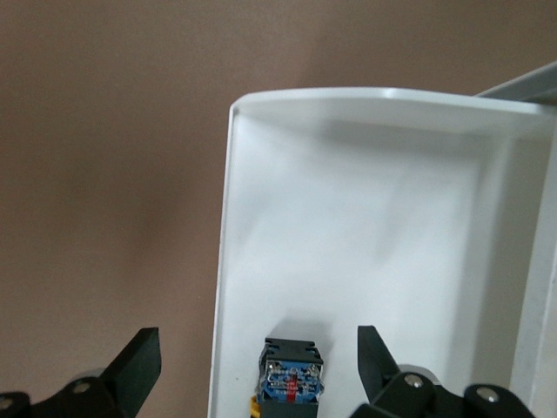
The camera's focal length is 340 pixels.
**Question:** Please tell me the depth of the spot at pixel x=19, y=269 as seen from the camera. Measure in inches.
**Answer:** 13.4 in

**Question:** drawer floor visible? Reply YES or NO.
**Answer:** YES

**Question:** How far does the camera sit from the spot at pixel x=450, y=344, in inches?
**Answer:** 8.7 in

